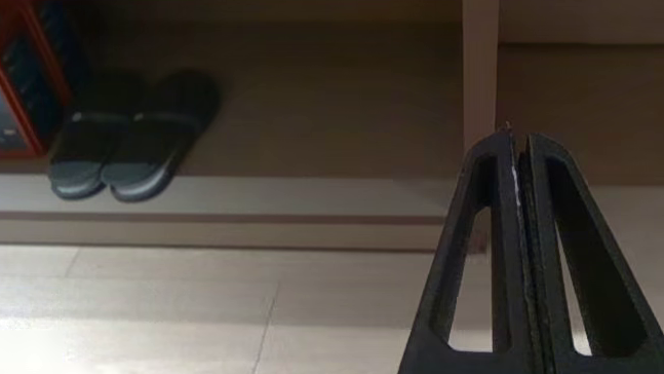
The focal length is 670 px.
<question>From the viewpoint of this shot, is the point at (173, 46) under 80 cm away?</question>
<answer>no</answer>
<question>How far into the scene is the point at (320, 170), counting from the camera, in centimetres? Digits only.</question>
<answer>100.5</answer>
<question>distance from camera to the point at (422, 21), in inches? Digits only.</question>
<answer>48.7</answer>
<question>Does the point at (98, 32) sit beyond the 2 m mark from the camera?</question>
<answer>no</answer>
